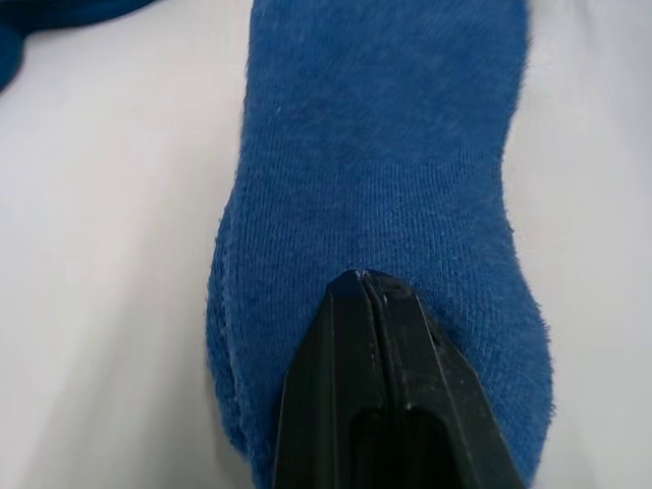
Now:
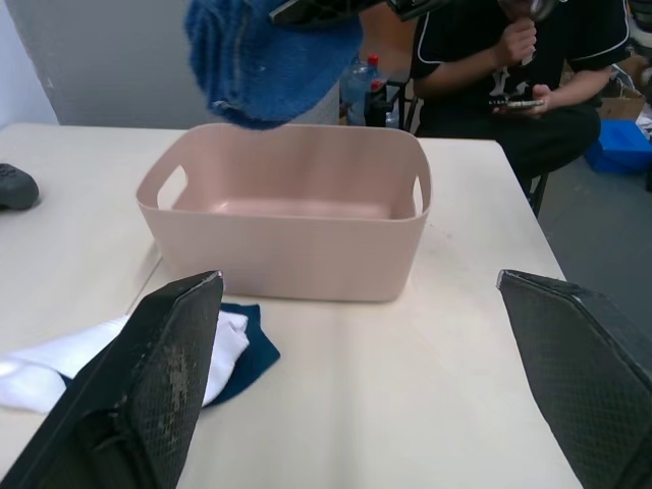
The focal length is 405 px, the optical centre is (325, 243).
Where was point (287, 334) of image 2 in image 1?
out of view
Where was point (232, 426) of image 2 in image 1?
[94, 51]
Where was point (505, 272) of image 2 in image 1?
on the gripper
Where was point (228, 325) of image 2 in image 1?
out of view
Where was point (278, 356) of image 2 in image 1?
out of view
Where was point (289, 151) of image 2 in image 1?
out of view
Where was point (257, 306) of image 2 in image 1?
out of view
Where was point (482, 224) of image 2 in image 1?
out of view
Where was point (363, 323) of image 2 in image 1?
out of view
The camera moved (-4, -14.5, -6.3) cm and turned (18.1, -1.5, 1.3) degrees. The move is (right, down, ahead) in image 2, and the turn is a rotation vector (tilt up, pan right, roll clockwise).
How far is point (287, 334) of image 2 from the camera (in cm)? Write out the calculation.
Same point in image 1: out of view, so can't triangulate
Depth ≈ 32.5 cm
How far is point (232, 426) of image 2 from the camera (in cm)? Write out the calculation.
Same point in image 1: (94, 51)
Lens distortion: small
Without the rotation = (94, 51) rotated by (-18.1, 1.5, -1.3) degrees = (125, 197)
Parallax in y = 197 - 426 = -229 px
Pixels from centre = 197 - 243 = -46 px
Depth = (focal length × move down - pixels from centre × move ahead) / parallax = (405 × (-14.5) - (-46) × (-6.3)) / (-229) = (-5872.5 - 289.8) / (-229) = -6162.3 / (-229) = 26.9 cm
